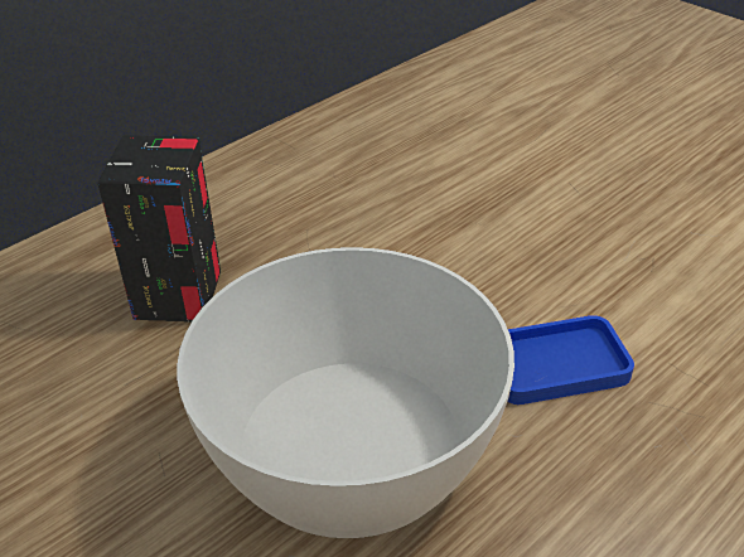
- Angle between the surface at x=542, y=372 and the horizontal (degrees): 0
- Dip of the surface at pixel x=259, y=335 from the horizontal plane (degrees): 72
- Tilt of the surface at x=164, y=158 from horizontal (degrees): 0
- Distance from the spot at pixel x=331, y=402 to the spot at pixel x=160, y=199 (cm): 15.3
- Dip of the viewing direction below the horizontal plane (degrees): 40
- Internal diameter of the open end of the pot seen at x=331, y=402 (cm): 16.5
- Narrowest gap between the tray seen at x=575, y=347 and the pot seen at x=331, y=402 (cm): 2.5
